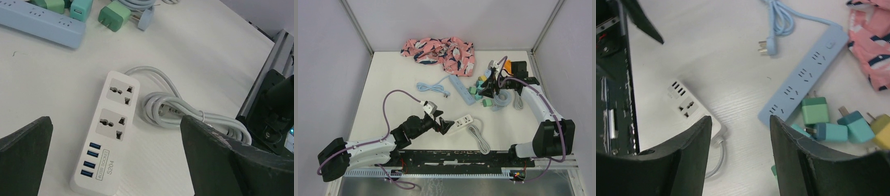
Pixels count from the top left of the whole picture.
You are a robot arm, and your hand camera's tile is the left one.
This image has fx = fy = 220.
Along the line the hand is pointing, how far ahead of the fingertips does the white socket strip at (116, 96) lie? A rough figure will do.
In the pointing direction, the distance still to close between the jaws and the white socket strip at (116, 96) is 0.10m.
